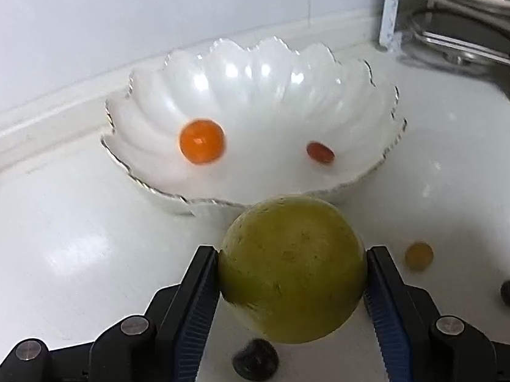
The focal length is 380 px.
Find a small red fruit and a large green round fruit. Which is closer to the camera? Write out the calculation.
Small red fruit: at (320, 152), depth ≈ 36.6 cm
Large green round fruit: at (293, 270), depth ≈ 9.6 cm
Compare the depths: 9.6 < 36.6
Closer to the camera: large green round fruit
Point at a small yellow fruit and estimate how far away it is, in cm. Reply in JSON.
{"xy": [419, 256], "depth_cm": 27.7}
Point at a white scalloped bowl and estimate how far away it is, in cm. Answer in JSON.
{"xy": [149, 104], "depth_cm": 38.8}
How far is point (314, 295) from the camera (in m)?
0.10
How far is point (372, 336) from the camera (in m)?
0.24
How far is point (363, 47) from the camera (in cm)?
62.2
